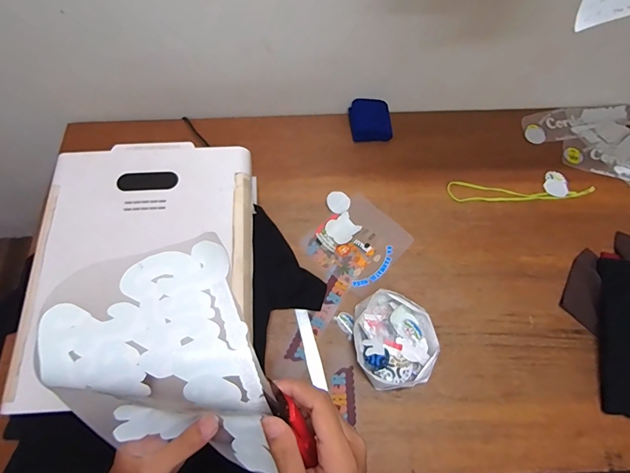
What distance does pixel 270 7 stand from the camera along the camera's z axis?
0.851 m

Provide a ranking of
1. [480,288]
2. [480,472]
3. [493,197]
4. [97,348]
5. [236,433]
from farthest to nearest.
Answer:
[493,197], [480,288], [480,472], [236,433], [97,348]

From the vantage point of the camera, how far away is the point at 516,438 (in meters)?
0.727

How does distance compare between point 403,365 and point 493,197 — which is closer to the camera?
point 403,365

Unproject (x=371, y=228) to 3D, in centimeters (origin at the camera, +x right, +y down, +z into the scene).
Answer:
(13.8, -1.8, 90.4)

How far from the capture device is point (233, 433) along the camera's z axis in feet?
0.973

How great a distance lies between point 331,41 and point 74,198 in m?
0.714

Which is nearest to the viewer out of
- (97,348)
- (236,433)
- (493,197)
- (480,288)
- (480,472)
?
(97,348)

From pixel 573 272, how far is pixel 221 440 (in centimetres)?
89.5

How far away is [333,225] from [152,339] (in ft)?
2.183

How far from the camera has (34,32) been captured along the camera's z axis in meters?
1.087

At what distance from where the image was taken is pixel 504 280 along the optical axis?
2.806 ft

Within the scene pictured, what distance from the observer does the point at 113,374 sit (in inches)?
9.59

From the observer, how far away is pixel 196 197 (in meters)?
0.716

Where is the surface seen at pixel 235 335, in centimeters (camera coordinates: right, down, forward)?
(-6.0, 7.4, 26.6)

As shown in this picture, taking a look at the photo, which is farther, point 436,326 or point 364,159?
point 364,159

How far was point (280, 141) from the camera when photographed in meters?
1.037

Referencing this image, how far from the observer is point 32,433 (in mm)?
647

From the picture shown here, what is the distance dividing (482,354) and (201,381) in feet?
2.329

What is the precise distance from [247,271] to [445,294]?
1.518 ft

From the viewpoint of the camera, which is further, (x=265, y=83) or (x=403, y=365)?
(x=265, y=83)

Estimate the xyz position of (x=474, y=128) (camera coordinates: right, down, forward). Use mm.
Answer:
(454, -308, 1064)

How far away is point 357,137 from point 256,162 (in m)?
0.286
